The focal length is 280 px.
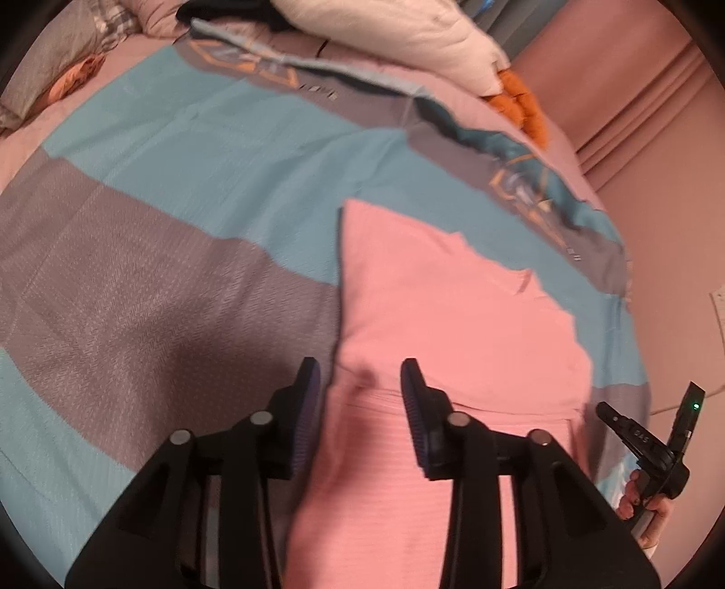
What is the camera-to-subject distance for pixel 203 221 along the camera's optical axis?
0.179m

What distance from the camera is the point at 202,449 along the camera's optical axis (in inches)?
2.55

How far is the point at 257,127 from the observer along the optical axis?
0.246 meters

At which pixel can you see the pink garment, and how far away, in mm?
[453,326], 220 mm

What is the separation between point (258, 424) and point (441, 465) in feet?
0.178

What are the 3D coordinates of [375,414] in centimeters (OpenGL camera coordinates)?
(0.8, -7.7, -17.1)

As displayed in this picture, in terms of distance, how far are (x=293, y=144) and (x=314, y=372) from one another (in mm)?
247

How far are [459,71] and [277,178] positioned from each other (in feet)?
1.540

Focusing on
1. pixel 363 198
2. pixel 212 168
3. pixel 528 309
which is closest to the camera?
pixel 212 168

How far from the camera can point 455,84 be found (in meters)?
0.422

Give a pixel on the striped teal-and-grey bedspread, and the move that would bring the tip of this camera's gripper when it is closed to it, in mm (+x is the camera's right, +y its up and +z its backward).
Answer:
(181,181), offset (-152, 132, -53)

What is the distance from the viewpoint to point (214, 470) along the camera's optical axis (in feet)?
0.207

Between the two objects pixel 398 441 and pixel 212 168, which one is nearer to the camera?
pixel 398 441

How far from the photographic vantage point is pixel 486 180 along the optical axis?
405 millimetres

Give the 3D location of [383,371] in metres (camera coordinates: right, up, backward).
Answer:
(0.013, -0.047, -0.172)

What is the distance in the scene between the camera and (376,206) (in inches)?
10.06

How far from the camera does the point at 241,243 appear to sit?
18.0 cm

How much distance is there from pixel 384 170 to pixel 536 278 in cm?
24.9

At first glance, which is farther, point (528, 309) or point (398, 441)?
point (528, 309)
